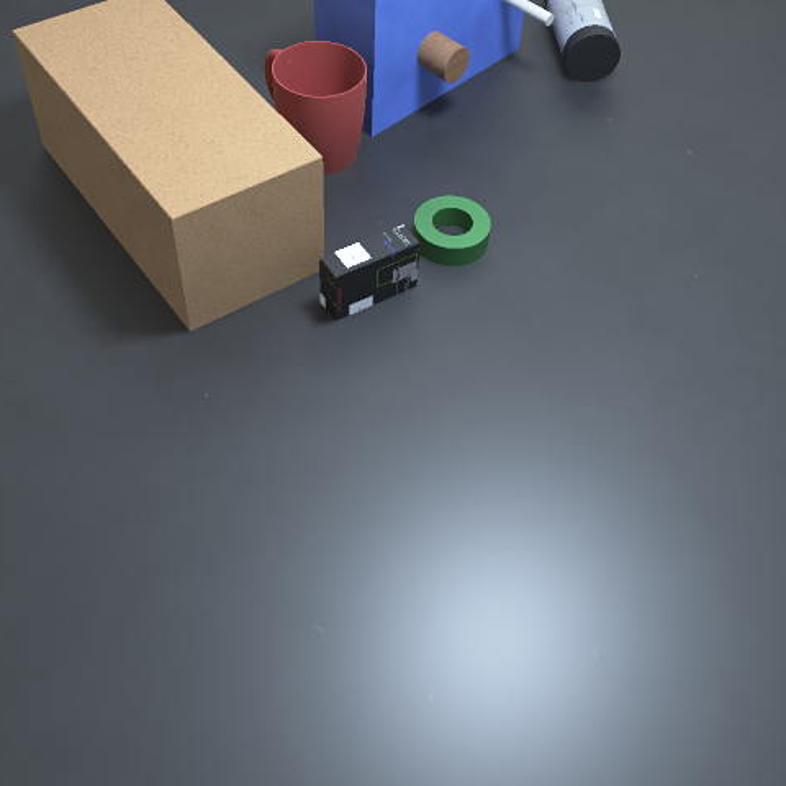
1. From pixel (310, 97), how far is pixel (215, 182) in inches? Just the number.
5.8
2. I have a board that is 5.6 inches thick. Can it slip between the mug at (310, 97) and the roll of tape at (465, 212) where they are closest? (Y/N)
N
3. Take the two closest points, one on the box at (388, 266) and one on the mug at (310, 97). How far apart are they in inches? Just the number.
4.6
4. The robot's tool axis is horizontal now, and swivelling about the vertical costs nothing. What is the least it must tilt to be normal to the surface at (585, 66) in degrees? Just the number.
0
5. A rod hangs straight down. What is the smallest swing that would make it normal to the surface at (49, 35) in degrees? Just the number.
0
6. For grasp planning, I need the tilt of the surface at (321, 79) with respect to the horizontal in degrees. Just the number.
87
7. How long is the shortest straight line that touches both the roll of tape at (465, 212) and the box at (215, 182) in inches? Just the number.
2.9
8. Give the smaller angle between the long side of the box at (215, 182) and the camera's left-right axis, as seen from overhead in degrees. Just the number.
54
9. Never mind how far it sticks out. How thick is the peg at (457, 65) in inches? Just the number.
1.2
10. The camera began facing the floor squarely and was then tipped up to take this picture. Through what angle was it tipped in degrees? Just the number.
38
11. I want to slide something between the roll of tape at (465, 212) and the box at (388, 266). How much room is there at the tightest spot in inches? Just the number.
0.9
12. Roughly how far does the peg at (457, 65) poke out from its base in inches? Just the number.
1.2
